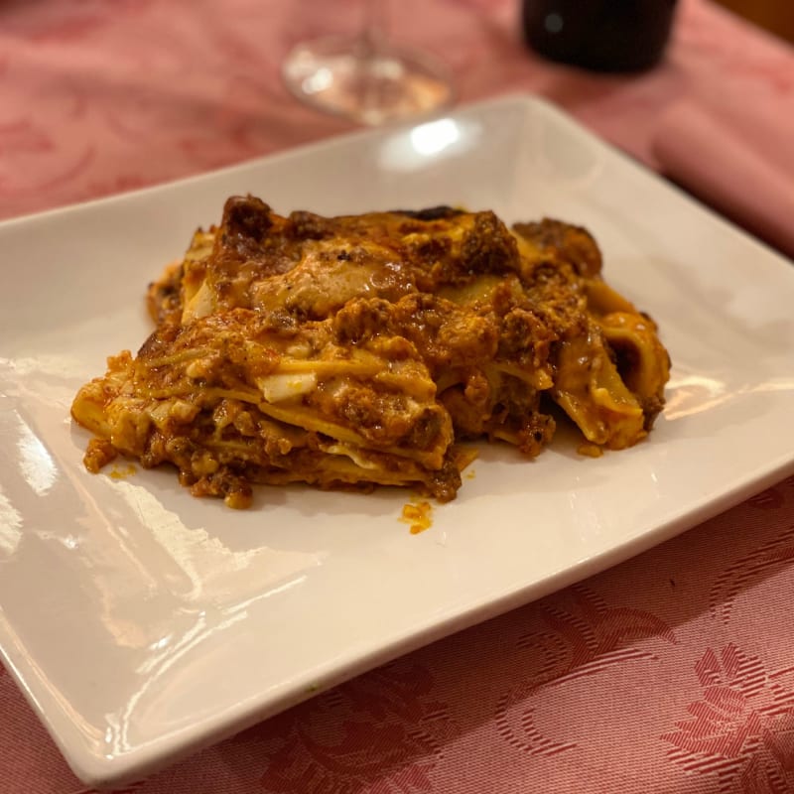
Determine the length of the layered pasta @ <374, 354>.
(a) 0.07 m (b) 0.24 m (c) 0.16 m (d) 0.11 m
c

How long is the glass base @ <365, 80>, as best you can tell?
(a) 0.07 m (b) 0.12 m
a

What's the depth to the layered pasta @ <374, 354>?
(a) 0.38 m (b) 0.19 m
a

